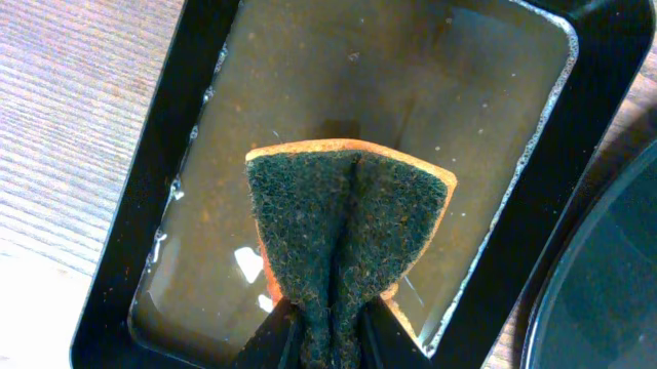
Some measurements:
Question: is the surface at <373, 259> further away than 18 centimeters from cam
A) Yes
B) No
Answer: B

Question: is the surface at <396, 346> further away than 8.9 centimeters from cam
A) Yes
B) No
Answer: B

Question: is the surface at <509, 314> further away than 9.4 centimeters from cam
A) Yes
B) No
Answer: A

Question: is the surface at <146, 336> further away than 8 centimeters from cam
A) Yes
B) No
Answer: A

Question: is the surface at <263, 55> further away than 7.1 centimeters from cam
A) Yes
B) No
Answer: A

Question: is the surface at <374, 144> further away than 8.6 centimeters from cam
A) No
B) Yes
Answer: B

